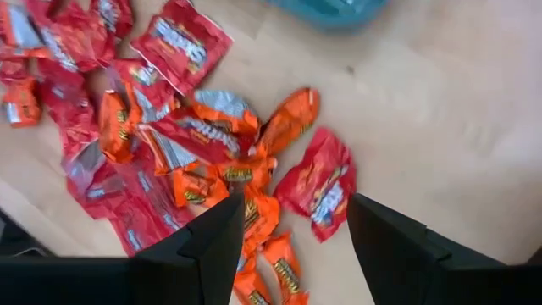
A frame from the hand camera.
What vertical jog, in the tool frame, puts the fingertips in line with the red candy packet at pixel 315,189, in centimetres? 5.5 cm down.
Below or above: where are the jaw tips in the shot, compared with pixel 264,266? Above.
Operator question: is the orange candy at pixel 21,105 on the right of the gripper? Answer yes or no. No.
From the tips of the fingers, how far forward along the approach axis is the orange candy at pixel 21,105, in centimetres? 23.7 cm.
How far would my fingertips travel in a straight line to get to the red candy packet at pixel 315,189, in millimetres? 130 mm.
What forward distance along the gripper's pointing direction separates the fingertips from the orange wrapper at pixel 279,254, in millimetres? 107 mm.
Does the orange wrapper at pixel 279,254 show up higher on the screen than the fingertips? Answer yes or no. No.
